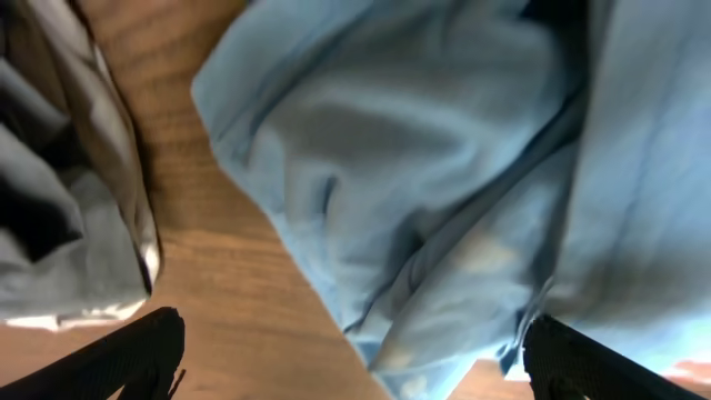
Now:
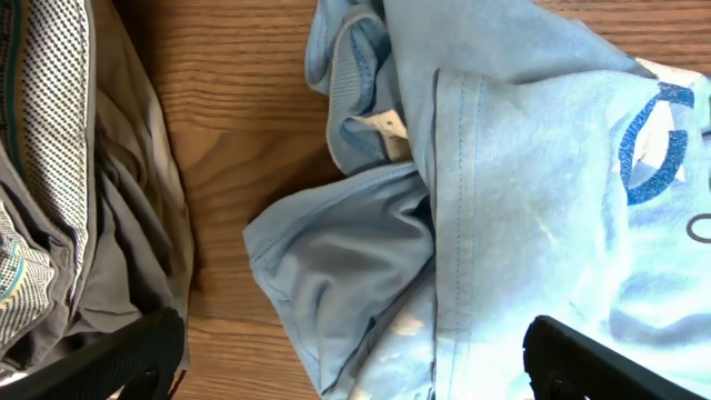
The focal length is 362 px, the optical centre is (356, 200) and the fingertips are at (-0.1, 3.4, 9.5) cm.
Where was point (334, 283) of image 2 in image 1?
[348, 180]
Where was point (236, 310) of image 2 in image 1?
[216, 219]
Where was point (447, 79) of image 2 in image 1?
out of view
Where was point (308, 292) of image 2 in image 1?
[305, 194]
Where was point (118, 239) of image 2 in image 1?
out of view
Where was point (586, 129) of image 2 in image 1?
out of view
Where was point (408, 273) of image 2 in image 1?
[494, 157]
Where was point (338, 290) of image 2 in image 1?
[355, 192]
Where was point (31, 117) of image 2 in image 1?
out of view
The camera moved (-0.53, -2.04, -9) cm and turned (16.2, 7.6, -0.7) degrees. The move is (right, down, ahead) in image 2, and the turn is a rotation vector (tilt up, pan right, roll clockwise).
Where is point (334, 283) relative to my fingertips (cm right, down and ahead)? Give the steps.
Match in image 1: (348, 180)
Lens distortion: small
Without the rotation = (348, 180) rotated by (-16.2, -7.6, 0.7) degrees = (298, 284)
Disparity in x = 298 − 334 = -36 px
Pixels from centre = 298 − 356 = -58 px
Depth = (focal length × move right − pixels from centre × move ahead) ÷ disparity = (362 × (-0.53) − (-58) × (-9)) ÷ (-36) = (-191.86 − 522) ÷ (-36) = -713.86 ÷ (-36) = 19.8 cm
Right of the camera = (x − centre x) × depth ÷ focal length = (334 − 356) × 19.8 ÷ 362 = -1.2 cm
Down from the camera = (y − centre y) × depth ÷ focal length = (283 − 200) × 19.8 ÷ 362 = 4.5 cm
Offset = (right, down, depth) − fingertips = (-1.2, 4.5, 19.8) − (-0.1, 3.4, 9.5) = (-1.1, 1.1, 10.3) cm
Is that point where the fingertips would close? no
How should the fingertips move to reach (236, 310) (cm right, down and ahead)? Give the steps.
Match in image 1: (216, 219)
Lens distortion: small
Without the rotation = (216, 219) rotated by (-16.2, -7.6, 0.7) degrees = (146, 329)
Disparity in x = 146 − 236 = -90 px
Pixels from centre = 146 − 356 = -210 px
Depth = (focal length × move right − pixels from centre × move ahead) ÷ disparity = (362 × (-0.53) − (-210) × (-9)) ÷ (-90) = (-191.86 − 1890) ÷ (-90) = -2081.86 ÷ (-90) = 23.1 cm
Right of the camera = (x − centre x) × depth ÷ focal length = (236 − 356) × 23.1 ÷ 362 = -7.7 cm
Down from the camera = (y − centre y) × depth ÷ focal length = (310 − 200) × 23.1 ÷ 362 = 7.0 cm
Offset = (right, down, depth) − fingertips = (-7.7, 7.0, 23.1) − (-0.1, 3.4, 9.5) = (-7.6, 3.6, 13.6) cm
Is that point where the fingertips would close? no
